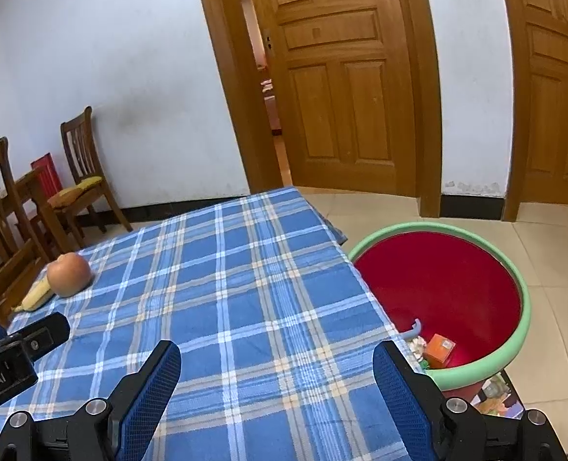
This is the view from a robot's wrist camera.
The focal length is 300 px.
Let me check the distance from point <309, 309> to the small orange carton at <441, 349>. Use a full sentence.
Measured in 3D, the distance from point <309, 309> to the small orange carton at <441, 349> is 303 mm.
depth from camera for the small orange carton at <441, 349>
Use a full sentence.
The camera depth at the small orange carton at <441, 349> is 429 mm.
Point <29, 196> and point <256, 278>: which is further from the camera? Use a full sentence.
Of point <29, 196> and point <256, 278>, the more distant from the viewpoint is point <29, 196>.
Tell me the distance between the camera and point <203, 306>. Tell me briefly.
The camera depth at point <203, 306> is 319 mm.
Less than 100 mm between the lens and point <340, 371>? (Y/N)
N
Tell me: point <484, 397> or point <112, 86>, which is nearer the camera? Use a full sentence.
In this photo, of point <484, 397> and point <112, 86>, the one closer to the camera is point <484, 397>.
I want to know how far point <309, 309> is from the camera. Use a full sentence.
In this image, the depth of point <309, 309> is roughly 289 mm.
